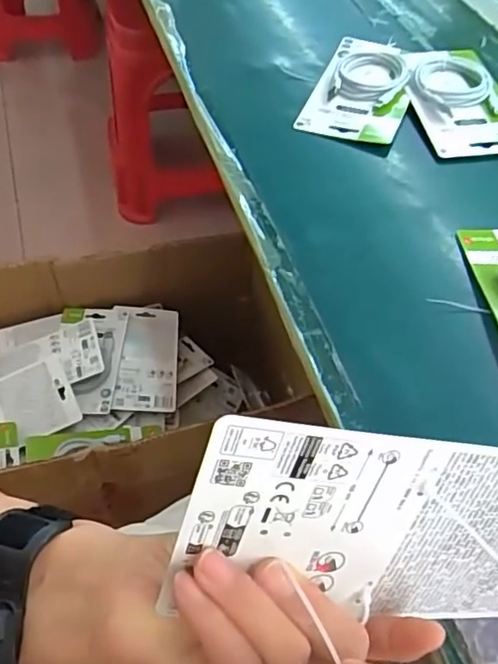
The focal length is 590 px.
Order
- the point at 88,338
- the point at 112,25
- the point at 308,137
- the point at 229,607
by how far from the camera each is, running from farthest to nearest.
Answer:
the point at 112,25 → the point at 88,338 → the point at 308,137 → the point at 229,607

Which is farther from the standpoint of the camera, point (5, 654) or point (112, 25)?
point (112, 25)

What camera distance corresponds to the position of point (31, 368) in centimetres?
79.3

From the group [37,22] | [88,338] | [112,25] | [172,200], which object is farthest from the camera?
[37,22]

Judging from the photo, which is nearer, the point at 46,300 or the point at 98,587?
the point at 98,587

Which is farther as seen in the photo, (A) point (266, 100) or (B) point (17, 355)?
(B) point (17, 355)

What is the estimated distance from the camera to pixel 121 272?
2.853 feet

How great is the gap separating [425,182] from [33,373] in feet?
1.814

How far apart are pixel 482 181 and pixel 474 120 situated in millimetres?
83

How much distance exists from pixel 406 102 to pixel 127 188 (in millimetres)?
1119

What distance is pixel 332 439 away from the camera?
0.644 ft

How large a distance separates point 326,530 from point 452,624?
140 millimetres

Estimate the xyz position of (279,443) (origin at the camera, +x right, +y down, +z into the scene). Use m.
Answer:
(0.010, 0.037, 0.193)

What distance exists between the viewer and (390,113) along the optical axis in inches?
23.75

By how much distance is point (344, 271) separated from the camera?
49.1 centimetres

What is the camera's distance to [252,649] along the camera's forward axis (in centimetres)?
20.8

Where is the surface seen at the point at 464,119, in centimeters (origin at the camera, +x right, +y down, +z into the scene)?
(21.5, -21.2, 59.0)

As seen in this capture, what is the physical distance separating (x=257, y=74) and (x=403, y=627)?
1.914 feet

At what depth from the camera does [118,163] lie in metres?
1.620

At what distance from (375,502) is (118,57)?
4.653 feet

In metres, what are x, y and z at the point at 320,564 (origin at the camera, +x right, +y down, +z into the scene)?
(0.028, 0.091, 0.229)

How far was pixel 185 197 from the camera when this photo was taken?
60.79 inches

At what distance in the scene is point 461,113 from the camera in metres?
0.596
